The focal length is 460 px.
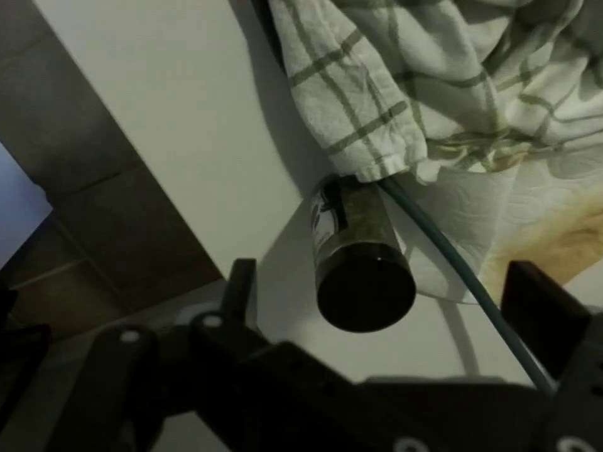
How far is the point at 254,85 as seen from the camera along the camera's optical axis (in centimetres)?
24.9

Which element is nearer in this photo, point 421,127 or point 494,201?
point 421,127

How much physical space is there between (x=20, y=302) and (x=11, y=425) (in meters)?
0.32

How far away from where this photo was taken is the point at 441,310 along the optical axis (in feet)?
1.11

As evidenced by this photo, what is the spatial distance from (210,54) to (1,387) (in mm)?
1331

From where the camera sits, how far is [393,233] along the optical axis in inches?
9.12

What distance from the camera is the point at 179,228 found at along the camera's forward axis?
43.88 inches

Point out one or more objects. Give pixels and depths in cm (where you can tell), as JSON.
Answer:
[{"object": "stained paper", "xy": [600, 226], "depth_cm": 29.7}, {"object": "green cord", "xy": [450, 258]}, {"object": "spice bottle", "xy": [359, 252], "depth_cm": 20.8}, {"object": "checked cloth", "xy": [450, 81], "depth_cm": 20.6}]

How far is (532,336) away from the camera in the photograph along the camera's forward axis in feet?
0.47

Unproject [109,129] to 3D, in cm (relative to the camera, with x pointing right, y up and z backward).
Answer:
(-41.2, 20.7, -97.9)

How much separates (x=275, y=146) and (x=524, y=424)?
0.21m

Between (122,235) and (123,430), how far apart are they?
3.668 ft

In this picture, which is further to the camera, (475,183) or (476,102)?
(475,183)

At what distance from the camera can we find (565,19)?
20.4cm

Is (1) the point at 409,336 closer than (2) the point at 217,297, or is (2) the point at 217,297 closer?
(1) the point at 409,336

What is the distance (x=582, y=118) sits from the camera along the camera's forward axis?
0.24m

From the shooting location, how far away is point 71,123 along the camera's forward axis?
38.06 inches

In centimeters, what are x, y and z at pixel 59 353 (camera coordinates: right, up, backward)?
(-68.2, -35.9, -128.3)
